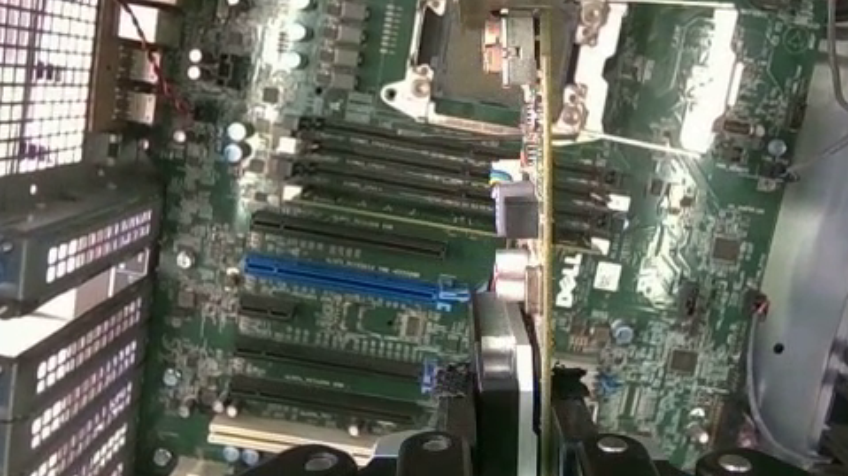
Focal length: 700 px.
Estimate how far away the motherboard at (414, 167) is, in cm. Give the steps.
Real size ≈ 30.1 cm
Edge pixels: (123, 116), (772, 231)
Size in the image = sqrt((772 - 123)^2 + (231 - 116)^2) = 659 px
Depth = focal length * real size / size in the image = 700 * 30.1 / 659 = 32.0 cm
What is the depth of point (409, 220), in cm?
32.2
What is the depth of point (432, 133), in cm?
31.8
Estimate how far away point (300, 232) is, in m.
0.32
